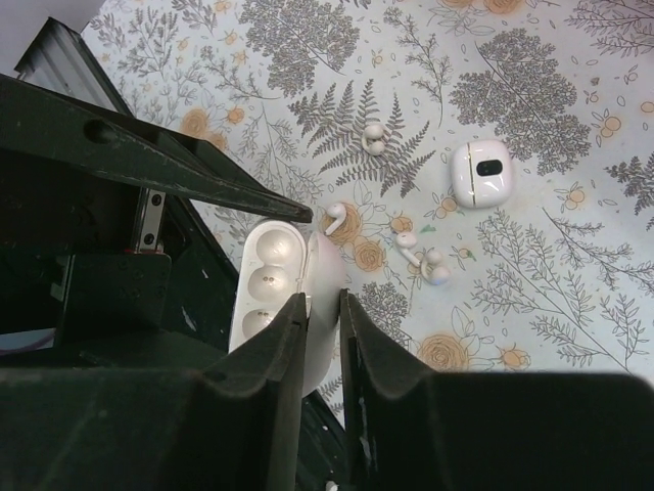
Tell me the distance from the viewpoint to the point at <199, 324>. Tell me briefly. Measured from the camera, the point at <199, 324> is 424mm away.
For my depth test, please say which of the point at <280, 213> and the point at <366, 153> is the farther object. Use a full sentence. Of the point at <280, 213> and the point at <366, 153>, the one sitting further away is the point at <366, 153>.
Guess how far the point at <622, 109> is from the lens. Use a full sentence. The point at <622, 109> has a depth from the camera of 299mm.
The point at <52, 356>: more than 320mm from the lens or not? No.
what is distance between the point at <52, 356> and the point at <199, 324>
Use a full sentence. In the real scene, the point at <52, 356> and the point at <199, 324> are separated by 276mm, point to point.
